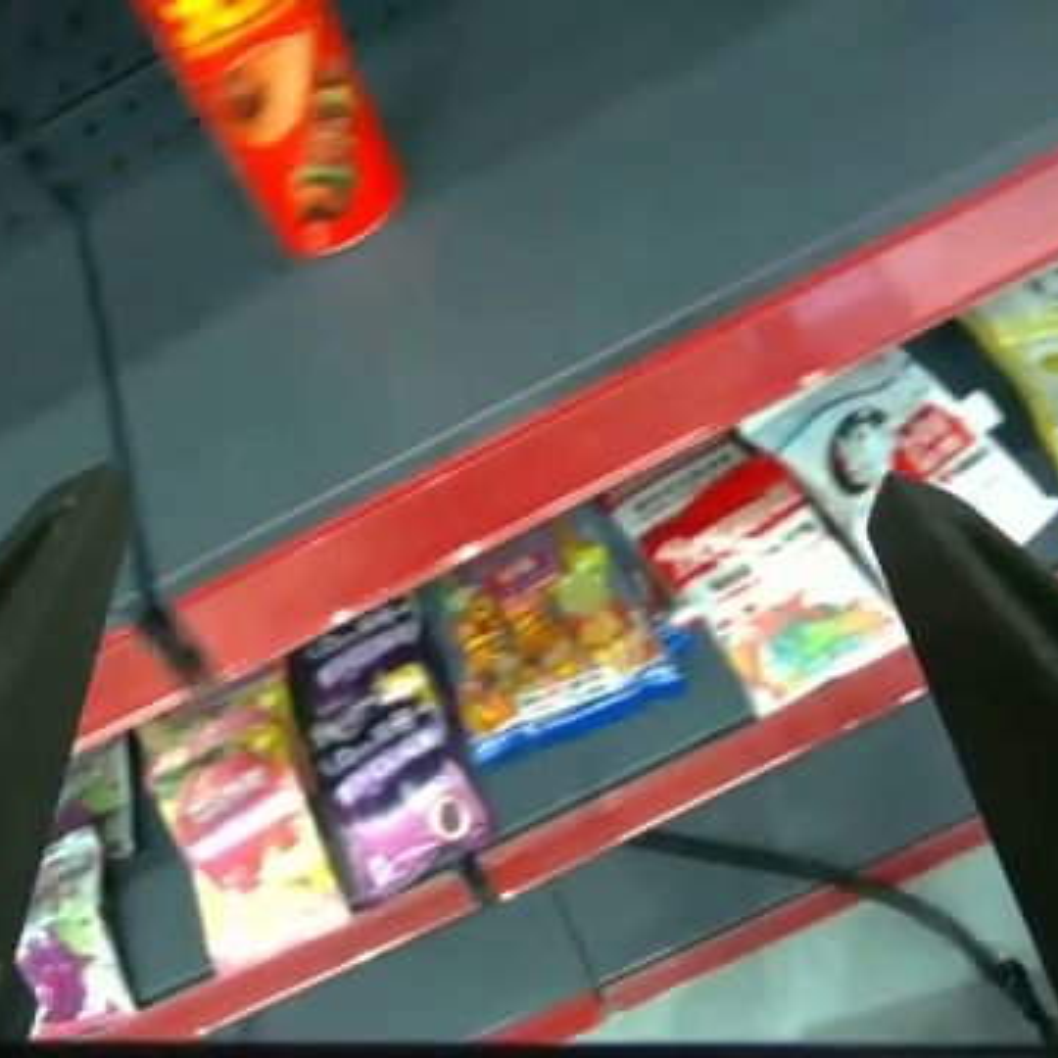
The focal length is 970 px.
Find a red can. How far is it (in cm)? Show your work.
Pixel: (254, 54)
Opposite edges: (214, 139), (352, 59)
Size in pixels = sqrt((352 - 214)**2 + (139 - 59)**2) = 160 px
Physical size ~ 6.6 cm
Distance = focal length * physical size / size in pixels = 970 * 6.6 / 160 = 40.0 cm
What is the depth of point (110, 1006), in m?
0.73
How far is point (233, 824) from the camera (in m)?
0.75
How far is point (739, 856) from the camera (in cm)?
101.6
